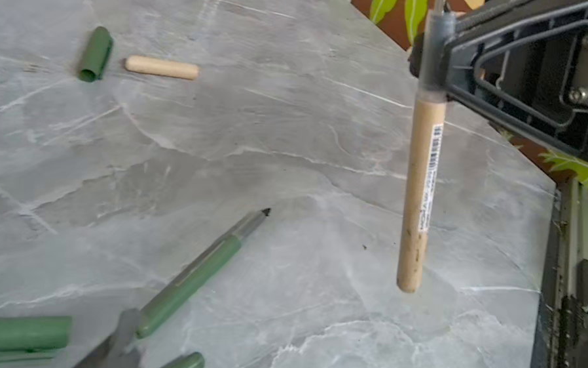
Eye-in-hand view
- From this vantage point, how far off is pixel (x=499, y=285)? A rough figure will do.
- 17 in
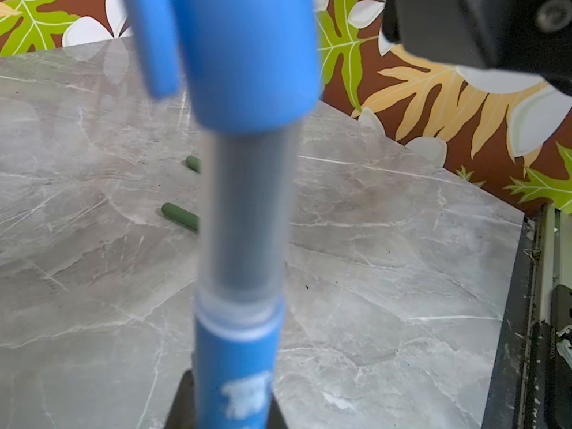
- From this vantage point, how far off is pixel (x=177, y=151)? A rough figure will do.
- 19 in
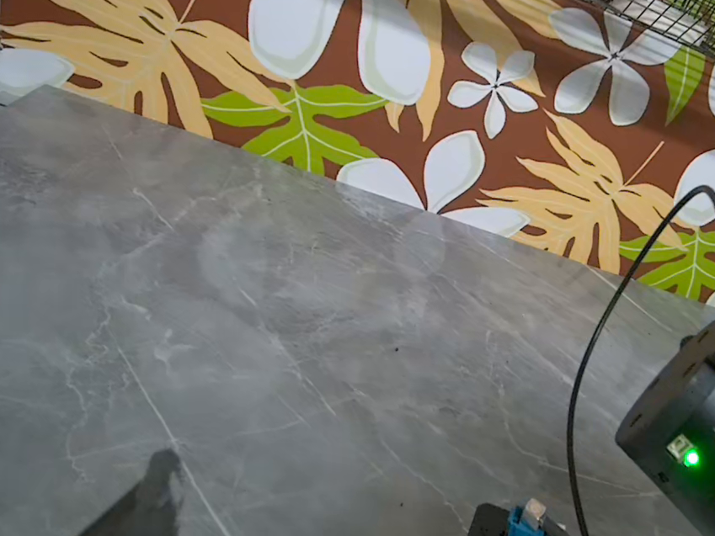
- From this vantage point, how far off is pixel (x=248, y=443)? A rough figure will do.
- 15 in
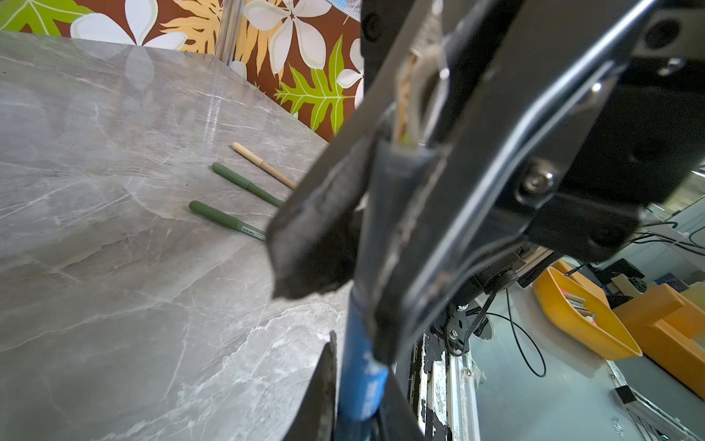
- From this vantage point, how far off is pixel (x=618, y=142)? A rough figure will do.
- 3 in
